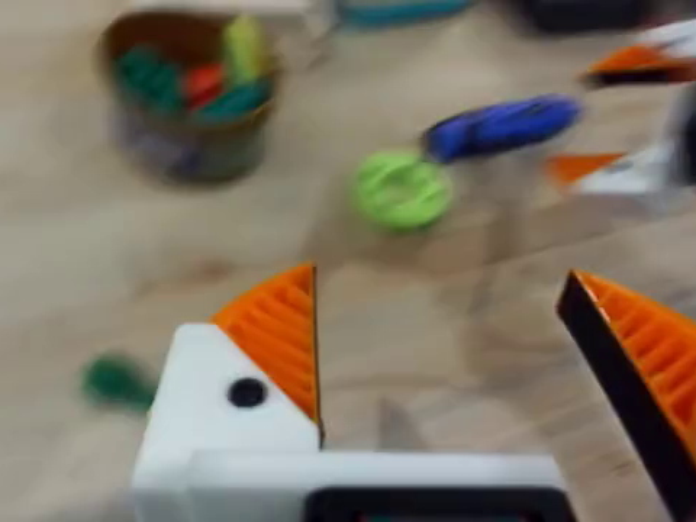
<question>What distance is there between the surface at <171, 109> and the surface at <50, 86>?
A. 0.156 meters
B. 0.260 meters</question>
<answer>A.</answer>
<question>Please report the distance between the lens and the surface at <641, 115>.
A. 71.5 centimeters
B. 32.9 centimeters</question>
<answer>A.</answer>
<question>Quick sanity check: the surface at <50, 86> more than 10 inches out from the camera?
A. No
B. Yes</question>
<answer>B.</answer>
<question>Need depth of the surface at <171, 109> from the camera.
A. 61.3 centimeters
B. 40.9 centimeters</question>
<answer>B.</answer>
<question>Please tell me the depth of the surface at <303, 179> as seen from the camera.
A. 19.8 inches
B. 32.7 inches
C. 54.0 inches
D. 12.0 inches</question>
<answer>A.</answer>
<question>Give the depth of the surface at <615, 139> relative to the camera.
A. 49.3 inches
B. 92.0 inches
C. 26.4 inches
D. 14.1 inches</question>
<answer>C.</answer>
